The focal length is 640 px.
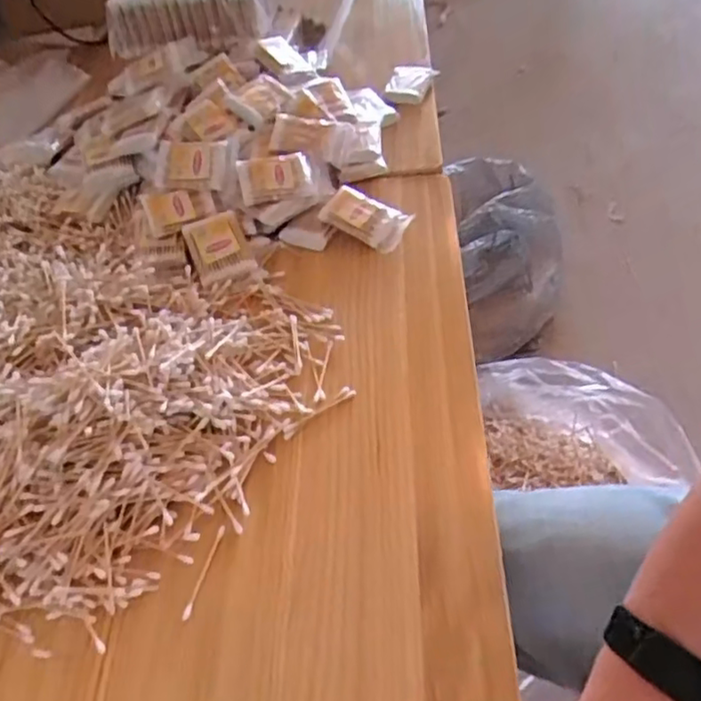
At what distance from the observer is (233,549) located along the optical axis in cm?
49.4

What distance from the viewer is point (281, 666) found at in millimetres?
432

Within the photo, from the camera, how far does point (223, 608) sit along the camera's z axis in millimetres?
460

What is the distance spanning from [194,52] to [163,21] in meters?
0.078

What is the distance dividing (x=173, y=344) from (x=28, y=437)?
13.7 centimetres

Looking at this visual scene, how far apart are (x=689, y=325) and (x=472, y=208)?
1.573 ft

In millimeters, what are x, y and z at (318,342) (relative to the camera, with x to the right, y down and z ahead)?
(-31, -7, 622)

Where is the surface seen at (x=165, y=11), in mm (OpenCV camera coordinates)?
(-246, -453, 848)

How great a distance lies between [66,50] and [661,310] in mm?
1192

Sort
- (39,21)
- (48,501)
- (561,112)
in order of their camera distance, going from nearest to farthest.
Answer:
(48,501) → (39,21) → (561,112)

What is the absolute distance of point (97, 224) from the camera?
74.5cm

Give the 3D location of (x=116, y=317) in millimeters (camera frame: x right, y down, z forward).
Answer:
(-224, -32, 608)

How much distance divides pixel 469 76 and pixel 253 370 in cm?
145.5

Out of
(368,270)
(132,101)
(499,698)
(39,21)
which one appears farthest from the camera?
(39,21)

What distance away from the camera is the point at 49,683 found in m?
0.434

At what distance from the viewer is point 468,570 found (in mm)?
469

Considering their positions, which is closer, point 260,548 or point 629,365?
point 260,548

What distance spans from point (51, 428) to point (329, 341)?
25.9 centimetres

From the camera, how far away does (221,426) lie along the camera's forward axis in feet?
1.779

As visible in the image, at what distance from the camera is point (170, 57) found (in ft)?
2.679

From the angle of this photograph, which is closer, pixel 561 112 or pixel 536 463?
pixel 536 463

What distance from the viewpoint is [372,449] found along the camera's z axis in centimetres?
55.4
